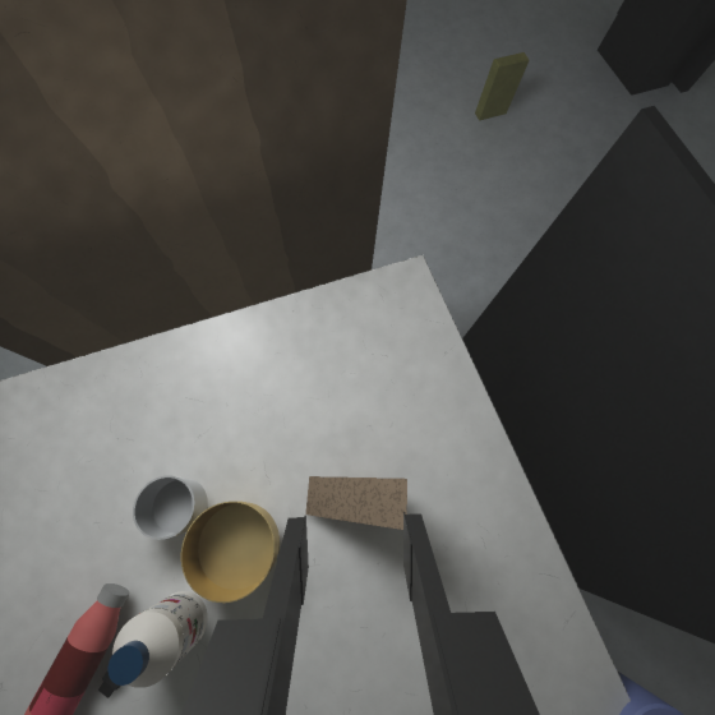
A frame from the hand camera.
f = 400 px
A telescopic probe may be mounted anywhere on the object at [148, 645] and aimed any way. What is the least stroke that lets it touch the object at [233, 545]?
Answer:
roughly 20 mm
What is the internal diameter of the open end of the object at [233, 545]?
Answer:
roughly 102 mm
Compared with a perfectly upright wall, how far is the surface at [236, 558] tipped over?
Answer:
roughly 90°
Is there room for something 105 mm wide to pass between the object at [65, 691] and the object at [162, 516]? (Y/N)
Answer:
N
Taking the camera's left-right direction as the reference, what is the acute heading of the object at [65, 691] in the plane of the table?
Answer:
roughly 67°
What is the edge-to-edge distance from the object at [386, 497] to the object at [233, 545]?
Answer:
roughly 38 mm
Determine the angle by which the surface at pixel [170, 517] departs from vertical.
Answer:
roughly 90°
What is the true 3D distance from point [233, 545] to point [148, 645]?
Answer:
roughly 135 mm
